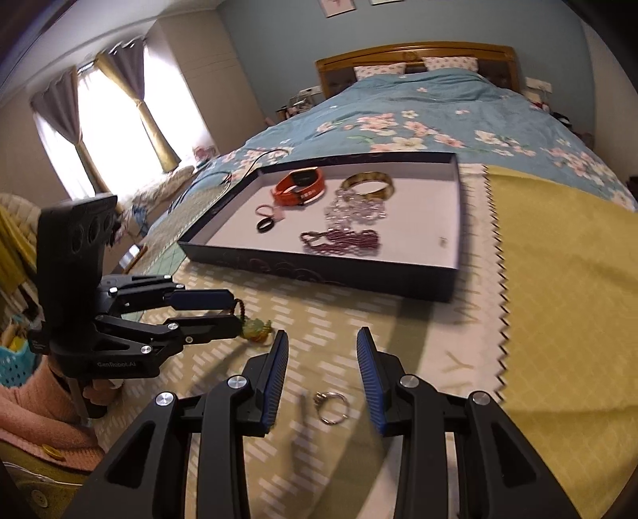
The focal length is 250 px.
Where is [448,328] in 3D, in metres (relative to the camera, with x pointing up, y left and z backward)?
(-0.032, -0.078, -0.132)

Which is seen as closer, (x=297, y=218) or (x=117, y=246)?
(x=297, y=218)

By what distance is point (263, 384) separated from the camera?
7.9cm

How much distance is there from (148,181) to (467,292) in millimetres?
2767

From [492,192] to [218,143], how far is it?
2627 mm

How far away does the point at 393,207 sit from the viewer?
0.229 m

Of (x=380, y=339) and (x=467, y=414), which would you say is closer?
(x=467, y=414)

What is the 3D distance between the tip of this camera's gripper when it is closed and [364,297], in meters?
0.054

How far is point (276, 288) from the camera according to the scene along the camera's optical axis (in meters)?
0.203

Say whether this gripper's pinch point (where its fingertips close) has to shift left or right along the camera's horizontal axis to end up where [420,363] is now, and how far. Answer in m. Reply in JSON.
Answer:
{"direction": "right", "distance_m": 0.055}

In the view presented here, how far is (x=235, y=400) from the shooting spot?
6.9 centimetres

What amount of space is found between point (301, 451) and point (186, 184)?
7.977 feet

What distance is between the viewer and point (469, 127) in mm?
601

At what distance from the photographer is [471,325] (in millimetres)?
128

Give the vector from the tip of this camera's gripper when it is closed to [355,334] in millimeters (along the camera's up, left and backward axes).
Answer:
(0, -21, -23)

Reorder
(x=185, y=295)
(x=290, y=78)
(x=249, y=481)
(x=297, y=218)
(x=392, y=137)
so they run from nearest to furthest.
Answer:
(x=249, y=481) < (x=185, y=295) < (x=297, y=218) < (x=392, y=137) < (x=290, y=78)

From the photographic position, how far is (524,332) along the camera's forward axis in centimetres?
10.9

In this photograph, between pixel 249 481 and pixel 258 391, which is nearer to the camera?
pixel 258 391

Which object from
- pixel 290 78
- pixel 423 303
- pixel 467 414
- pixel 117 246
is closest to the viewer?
pixel 467 414

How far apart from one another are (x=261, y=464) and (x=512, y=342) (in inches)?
6.42

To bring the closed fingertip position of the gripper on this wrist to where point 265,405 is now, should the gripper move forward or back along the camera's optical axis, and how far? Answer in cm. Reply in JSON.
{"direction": "back", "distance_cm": 5.7}

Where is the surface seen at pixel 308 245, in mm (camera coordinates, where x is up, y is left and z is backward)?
(28, 11, -223)

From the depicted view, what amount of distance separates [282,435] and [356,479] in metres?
0.049

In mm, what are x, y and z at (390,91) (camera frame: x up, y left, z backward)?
(1076, -411, -1085)

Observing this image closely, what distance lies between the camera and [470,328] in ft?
0.416

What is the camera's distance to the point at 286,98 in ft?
7.177

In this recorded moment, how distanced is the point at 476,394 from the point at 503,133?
876 mm
